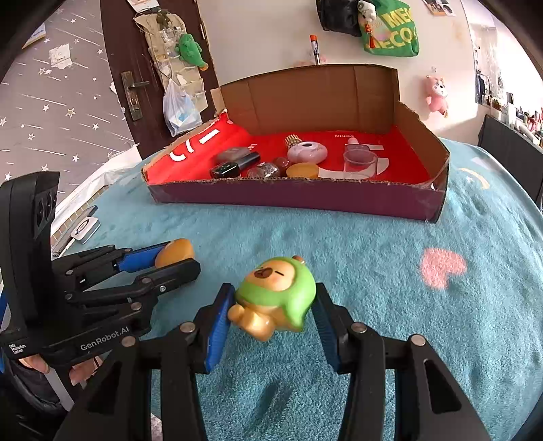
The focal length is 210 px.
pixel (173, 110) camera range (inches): 31.0
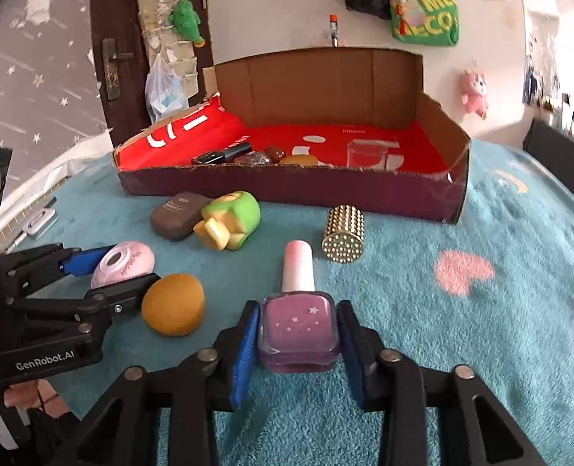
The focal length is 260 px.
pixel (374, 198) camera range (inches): 7.0
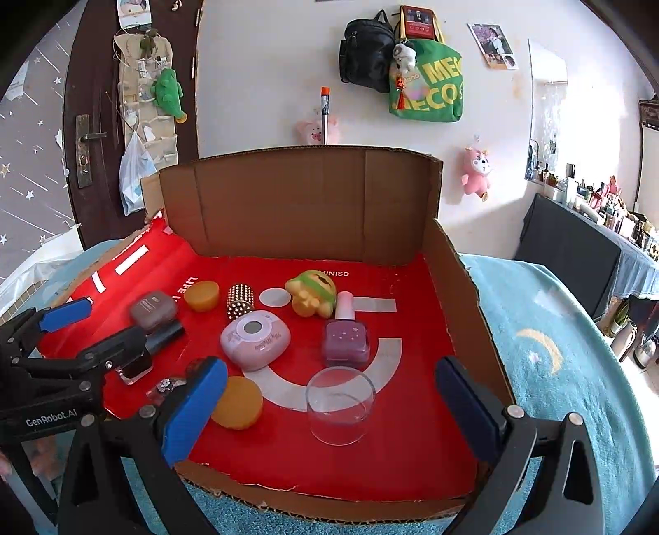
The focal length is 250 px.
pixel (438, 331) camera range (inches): 7.1
